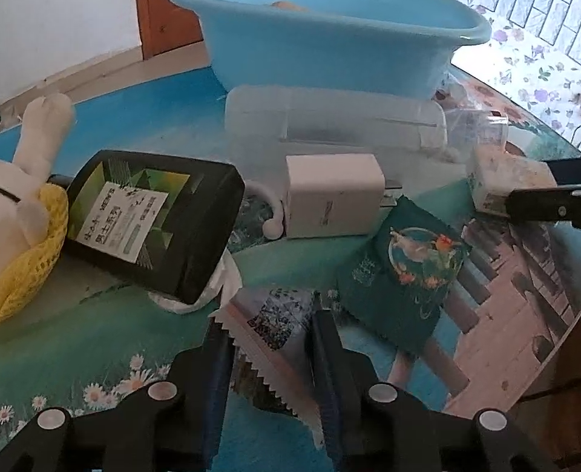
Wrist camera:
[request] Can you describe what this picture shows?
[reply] A gripper with dark fingers reaches over a cluttered table with a blue and green floral covering, holding a small packet near a black package, a white box-shaped object, a green packet, a clear bottle-like object and a light blue container.
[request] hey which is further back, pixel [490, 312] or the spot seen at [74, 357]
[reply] pixel [490, 312]
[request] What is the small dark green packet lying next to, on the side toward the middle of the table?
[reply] It is lying next to a small white box-shaped object.
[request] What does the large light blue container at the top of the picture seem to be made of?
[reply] It seems to be made of plastic.
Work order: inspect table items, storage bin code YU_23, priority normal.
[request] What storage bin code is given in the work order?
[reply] YU_23
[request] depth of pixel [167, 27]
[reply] 1.490m
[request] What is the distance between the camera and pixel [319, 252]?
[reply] 0.183m
